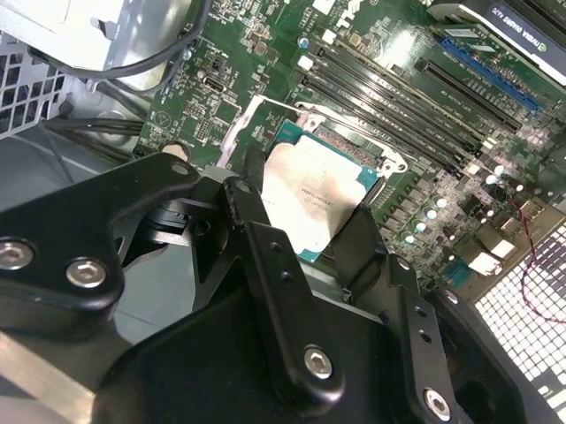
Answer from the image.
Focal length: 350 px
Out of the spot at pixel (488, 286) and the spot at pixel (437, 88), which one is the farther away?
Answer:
the spot at pixel (488, 286)
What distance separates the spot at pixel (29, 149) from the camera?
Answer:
0.257 meters
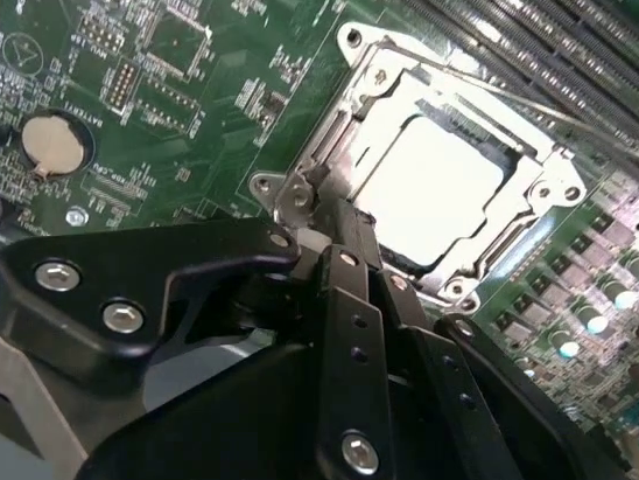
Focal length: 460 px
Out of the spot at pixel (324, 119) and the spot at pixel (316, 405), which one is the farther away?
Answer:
the spot at pixel (324, 119)
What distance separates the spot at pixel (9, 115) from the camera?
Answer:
0.154 meters
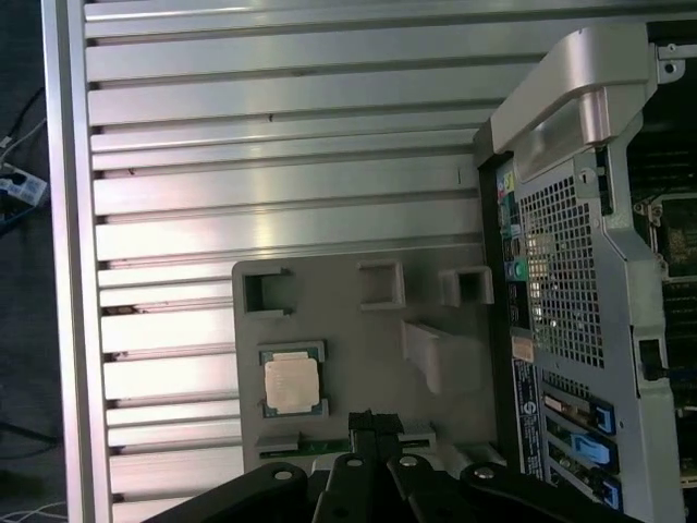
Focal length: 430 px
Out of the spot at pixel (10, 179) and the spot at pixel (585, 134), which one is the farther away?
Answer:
the spot at pixel (10, 179)
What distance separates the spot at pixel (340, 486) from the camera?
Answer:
0.098 meters
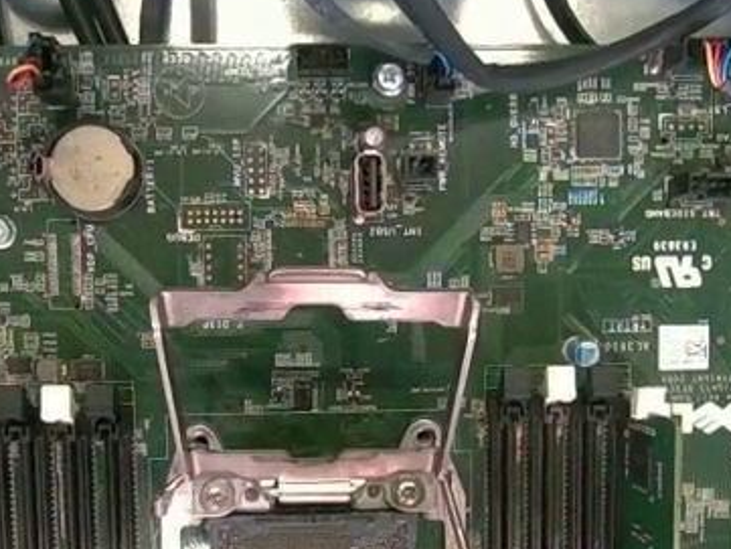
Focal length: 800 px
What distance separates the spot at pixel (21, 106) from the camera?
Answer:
0.198 meters
